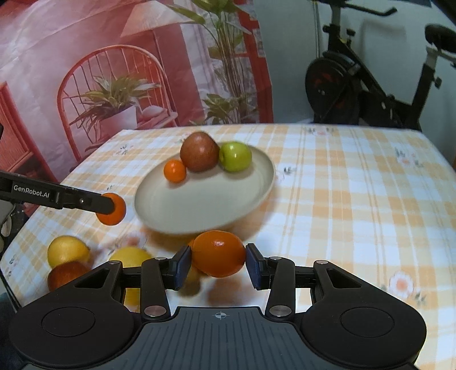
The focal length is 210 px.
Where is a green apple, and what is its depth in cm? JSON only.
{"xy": [235, 154], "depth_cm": 28.7}
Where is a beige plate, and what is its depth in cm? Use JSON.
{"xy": [211, 199], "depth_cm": 28.2}
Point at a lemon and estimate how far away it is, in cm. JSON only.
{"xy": [65, 248], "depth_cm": 21.1}
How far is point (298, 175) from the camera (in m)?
0.283
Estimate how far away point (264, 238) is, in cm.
22.1
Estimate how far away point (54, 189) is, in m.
0.136
